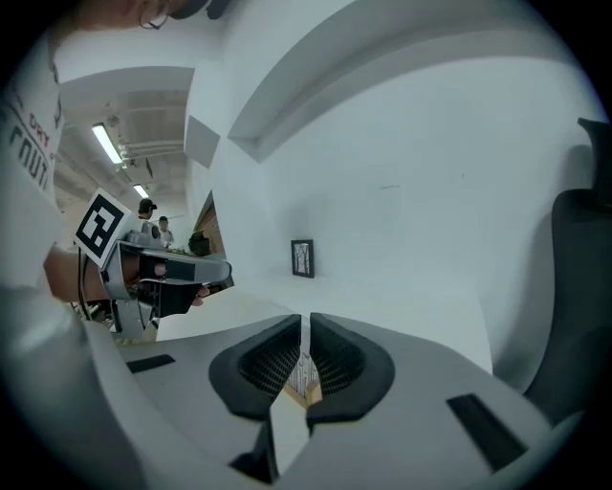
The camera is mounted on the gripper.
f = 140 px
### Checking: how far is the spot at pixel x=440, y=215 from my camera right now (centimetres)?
Around 24.8 cm

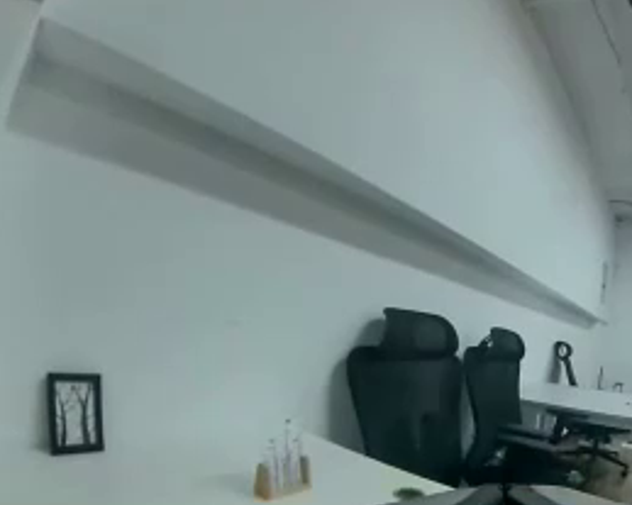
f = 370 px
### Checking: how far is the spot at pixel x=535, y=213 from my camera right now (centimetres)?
Around 185.6 cm

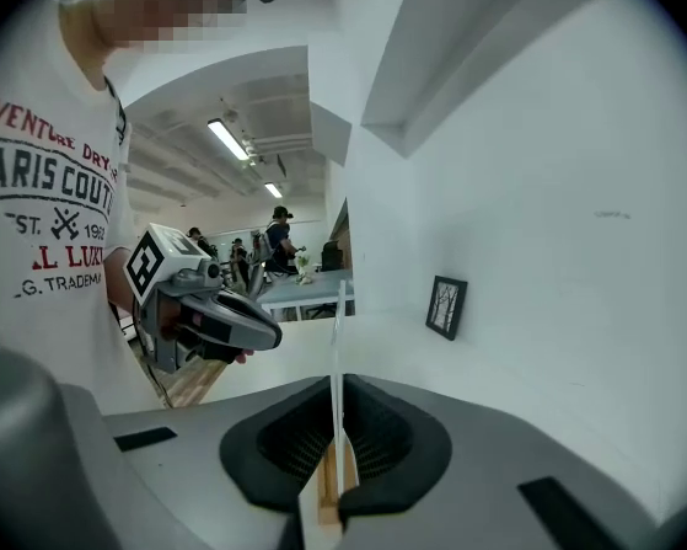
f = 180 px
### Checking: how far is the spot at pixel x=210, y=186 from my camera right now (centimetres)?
Around 377.1 cm

